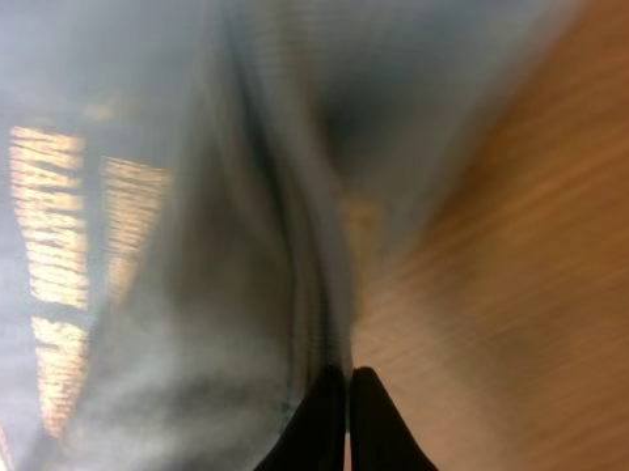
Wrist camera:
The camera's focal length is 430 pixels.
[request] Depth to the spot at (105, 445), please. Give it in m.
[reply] 0.137 metres
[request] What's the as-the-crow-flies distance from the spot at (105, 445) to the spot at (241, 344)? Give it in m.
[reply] 0.058 metres
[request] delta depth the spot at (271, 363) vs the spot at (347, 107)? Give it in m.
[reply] 0.025 metres
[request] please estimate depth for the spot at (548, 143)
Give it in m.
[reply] 0.099 metres
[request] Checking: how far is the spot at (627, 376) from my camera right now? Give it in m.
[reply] 0.121 metres
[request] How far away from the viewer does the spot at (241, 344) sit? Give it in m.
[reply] 0.123 metres
